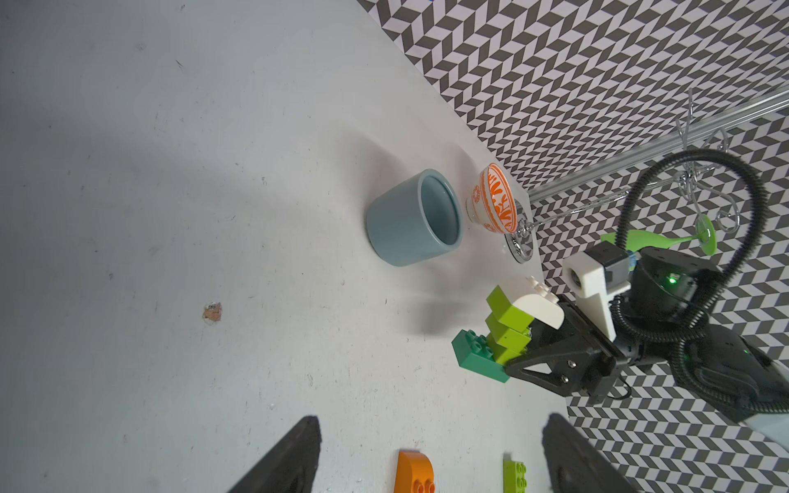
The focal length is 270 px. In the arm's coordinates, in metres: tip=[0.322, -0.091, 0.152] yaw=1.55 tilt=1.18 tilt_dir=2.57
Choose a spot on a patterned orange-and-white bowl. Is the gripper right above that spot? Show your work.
Patterned orange-and-white bowl: pixel (489, 204)
Where the gripper would land: (250, 413)
Gap right in the image: about 0.263 m
Gap up in the image: about 0.271 m
Image right, in the arm's axes = (cos(yaw), sin(yaw)) = (cos(1.55), sin(1.55)) = (0.021, 1.000)
Image up, in the arm's axes = (-sin(yaw), cos(yaw)) = (-1.000, 0.021)
Move = gap right * image right + gap up * image up = 0.263 * (0.021, 1.000) + 0.271 * (-1.000, 0.021) = (-0.265, 0.269) m
Target = tip + move = (0.322, -0.091) + (-0.265, 0.269) = (0.057, 0.178) m
Length of the move = sqrt((-0.265)^2 + 0.269^2) = 0.378 m
Lined up (within 0.02 m)? 0.378 >= 0.02, so no
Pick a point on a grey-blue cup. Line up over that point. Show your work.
Grey-blue cup: pixel (414, 216)
Where the gripper would land: (250, 413)
Gap right in the image: about 0.075 m
Gap up in the image: about 0.146 m
Image right, in the arm's axes = (cos(yaw), sin(yaw)) = (cos(1.55), sin(1.55)) = (0.021, 1.000)
Image up, in the arm's axes = (-sin(yaw), cos(yaw)) = (-1.000, 0.021)
Move = gap right * image right + gap up * image up = 0.075 * (0.021, 1.000) + 0.146 * (-1.000, 0.021) = (-0.144, 0.078) m
Target = tip + move = (0.322, -0.091) + (-0.144, 0.078) = (0.178, -0.013) m
Length of the move = sqrt((-0.144)^2 + 0.078^2) = 0.164 m
Already lined up (within 0.02 m)? 0.164 >= 0.02, so no
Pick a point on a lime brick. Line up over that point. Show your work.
Lime brick: pixel (516, 319)
Where the gripper would land: (250, 413)
Gap right in the image: about 0.178 m
Gap up in the image: about 0.074 m
Image right, in the arm's axes = (cos(yaw), sin(yaw)) = (cos(1.55), sin(1.55)) = (0.021, 1.000)
Image up, in the arm's axes = (-sin(yaw), cos(yaw)) = (-1.000, 0.021)
Move = gap right * image right + gap up * image up = 0.178 * (0.021, 1.000) + 0.074 * (-1.000, 0.021) = (-0.070, 0.180) m
Target = tip + move = (0.322, -0.091) + (-0.070, 0.180) = (0.252, 0.089) m
Length of the move = sqrt((-0.070)^2 + 0.180^2) = 0.193 m
Already lined up (within 0.02 m)? 0.193 >= 0.02, so no
